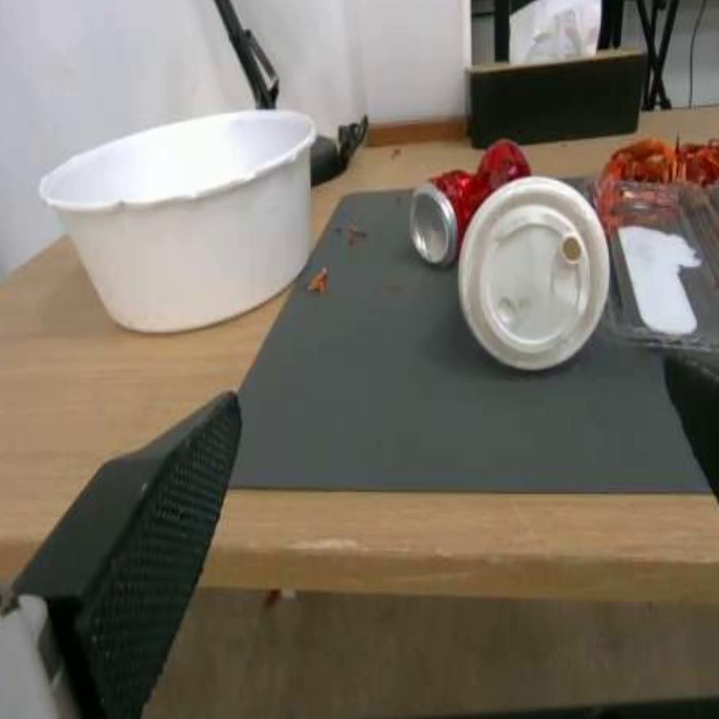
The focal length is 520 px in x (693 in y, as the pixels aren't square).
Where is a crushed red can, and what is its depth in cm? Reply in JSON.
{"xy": [447, 202], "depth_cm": 42.6}
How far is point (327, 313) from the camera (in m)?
0.418
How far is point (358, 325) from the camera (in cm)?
39.8
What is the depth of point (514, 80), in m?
0.671
